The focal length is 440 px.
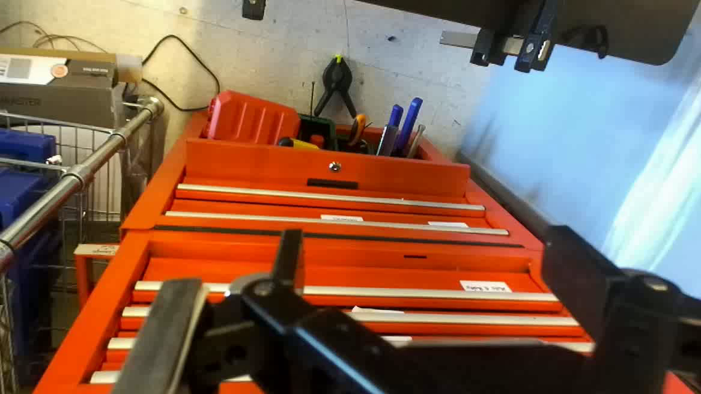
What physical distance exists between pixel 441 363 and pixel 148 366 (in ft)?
0.185

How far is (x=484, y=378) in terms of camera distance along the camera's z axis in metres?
0.085

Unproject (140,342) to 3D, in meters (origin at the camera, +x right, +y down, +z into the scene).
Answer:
(-0.044, 0.030, 0.091)

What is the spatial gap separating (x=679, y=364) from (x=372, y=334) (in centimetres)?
8.7

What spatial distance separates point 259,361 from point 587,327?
9.7 centimetres

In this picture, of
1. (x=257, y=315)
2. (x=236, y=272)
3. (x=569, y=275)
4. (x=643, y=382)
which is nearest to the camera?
(x=643, y=382)

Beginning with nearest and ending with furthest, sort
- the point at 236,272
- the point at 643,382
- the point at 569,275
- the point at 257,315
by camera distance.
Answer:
the point at 643,382
the point at 257,315
the point at 569,275
the point at 236,272

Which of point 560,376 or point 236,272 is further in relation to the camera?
point 236,272

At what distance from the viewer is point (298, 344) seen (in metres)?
0.091

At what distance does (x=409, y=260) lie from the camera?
0.608 metres

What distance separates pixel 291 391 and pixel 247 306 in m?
0.023

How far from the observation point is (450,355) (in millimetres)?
92

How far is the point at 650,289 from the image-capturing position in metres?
0.115

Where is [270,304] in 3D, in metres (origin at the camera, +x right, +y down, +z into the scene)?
(-0.019, 0.026, 0.106)

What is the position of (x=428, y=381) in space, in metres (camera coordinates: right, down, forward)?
(0.013, 0.031, 0.074)

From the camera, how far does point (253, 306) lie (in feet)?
0.347

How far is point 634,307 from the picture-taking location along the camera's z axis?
4.01 inches

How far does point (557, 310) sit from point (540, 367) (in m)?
0.531

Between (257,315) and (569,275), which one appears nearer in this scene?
(257,315)

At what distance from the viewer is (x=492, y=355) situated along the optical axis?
9.3cm

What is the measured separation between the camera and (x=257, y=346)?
116 millimetres

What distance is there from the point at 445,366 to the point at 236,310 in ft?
0.178
